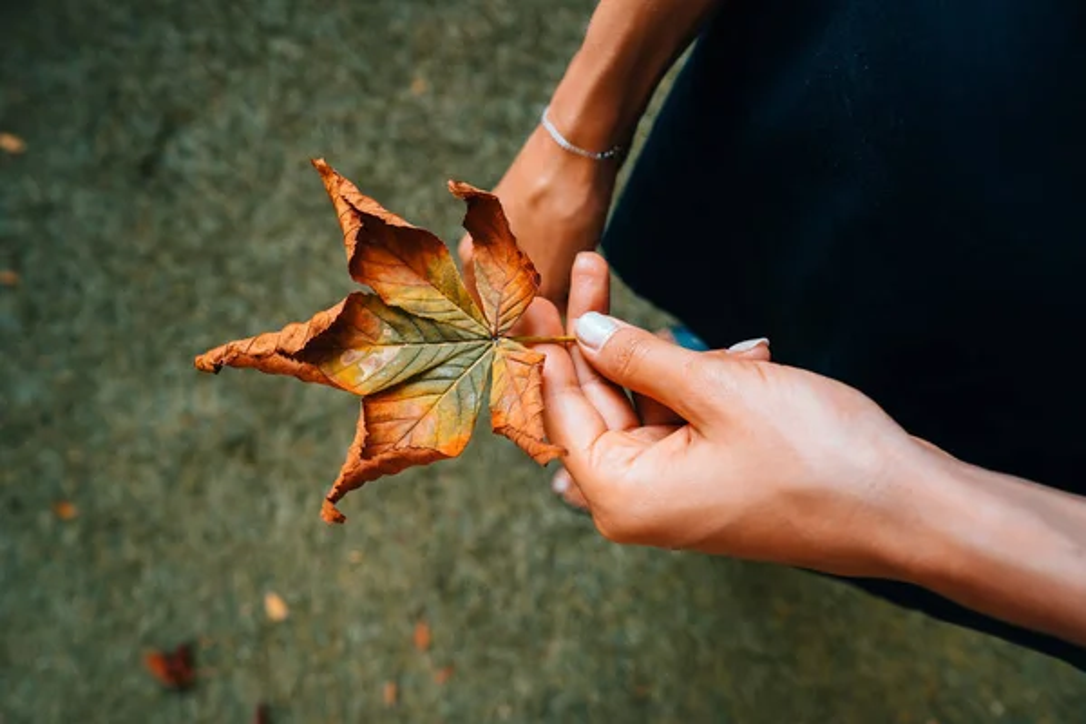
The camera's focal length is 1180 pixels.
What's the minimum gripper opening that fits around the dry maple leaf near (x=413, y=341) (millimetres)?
around 168 millimetres
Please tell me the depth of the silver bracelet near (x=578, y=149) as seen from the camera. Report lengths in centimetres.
around 67.3 centimetres
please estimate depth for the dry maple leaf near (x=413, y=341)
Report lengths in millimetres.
around 557 millimetres
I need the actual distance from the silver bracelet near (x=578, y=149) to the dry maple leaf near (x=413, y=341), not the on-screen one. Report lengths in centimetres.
around 18.0 centimetres
